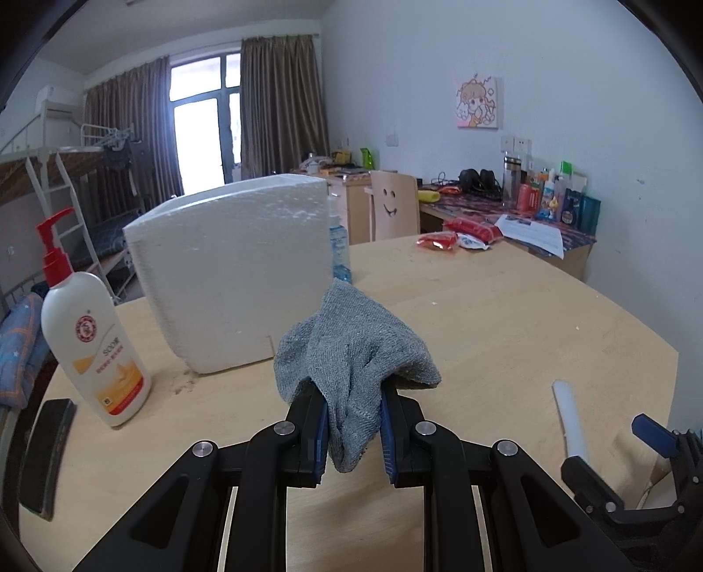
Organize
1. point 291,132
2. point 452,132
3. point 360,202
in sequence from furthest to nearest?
point 291,132, point 360,202, point 452,132

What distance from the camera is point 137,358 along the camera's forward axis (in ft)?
0.66

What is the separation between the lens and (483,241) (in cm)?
52.0

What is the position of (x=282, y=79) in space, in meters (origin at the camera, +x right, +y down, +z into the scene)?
(-0.890, -2.855, 2.427)

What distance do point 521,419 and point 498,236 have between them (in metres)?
0.47

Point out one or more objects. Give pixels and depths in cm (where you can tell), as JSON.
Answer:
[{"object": "white foam box", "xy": [233, 264], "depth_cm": 19.9}, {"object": "wooden table", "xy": [505, 317], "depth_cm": 30.7}, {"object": "white lotion bottle", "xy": [90, 339]}, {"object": "grey cloth", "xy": [356, 348], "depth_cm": 10.6}]

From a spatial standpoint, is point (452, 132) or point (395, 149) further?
point (395, 149)

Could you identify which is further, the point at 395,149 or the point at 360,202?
the point at 395,149

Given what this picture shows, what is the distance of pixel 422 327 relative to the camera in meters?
0.30

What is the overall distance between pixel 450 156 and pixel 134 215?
131.67 inches

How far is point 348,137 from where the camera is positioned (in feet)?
8.34

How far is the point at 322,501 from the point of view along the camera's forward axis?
0.14 meters

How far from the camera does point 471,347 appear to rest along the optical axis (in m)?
0.27

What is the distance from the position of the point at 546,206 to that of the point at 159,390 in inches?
48.15

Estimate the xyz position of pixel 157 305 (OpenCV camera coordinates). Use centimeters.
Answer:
(-16.4, -0.1, 18.4)

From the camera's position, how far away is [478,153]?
3.789 feet

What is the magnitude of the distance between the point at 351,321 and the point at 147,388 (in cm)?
24.0

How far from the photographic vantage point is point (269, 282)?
22.1 cm
